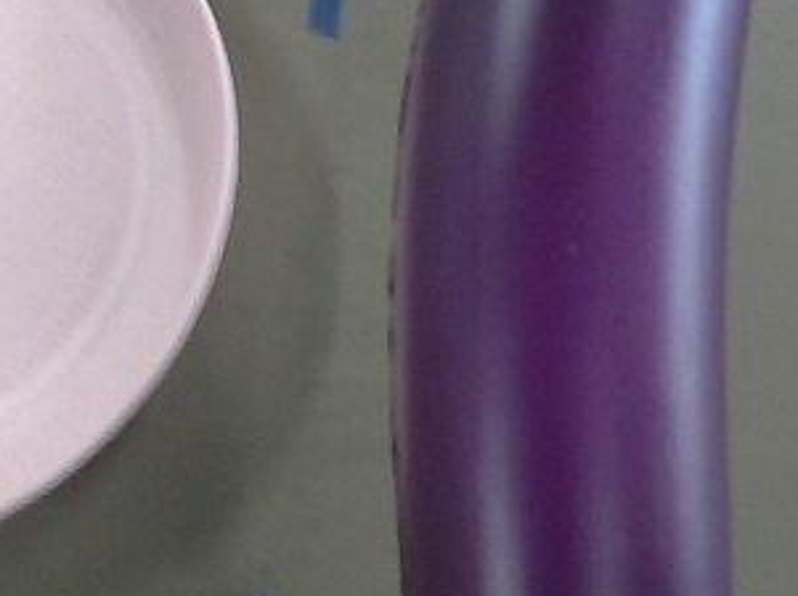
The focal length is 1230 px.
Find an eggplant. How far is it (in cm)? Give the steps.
Pixel: (571, 94)
Edge pixels: (393, 274), (721, 284)
Apparent span = √((721 - 393)² + (284 - 274)²) = 328 px
Actual span ≈ 3.0 cm
Distance from the camera = focal length × actual span / apparent span = 1230 × 3.0 / 328 = 11.2 cm
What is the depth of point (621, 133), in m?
0.107
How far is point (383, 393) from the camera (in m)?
0.368
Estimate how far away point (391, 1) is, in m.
0.401
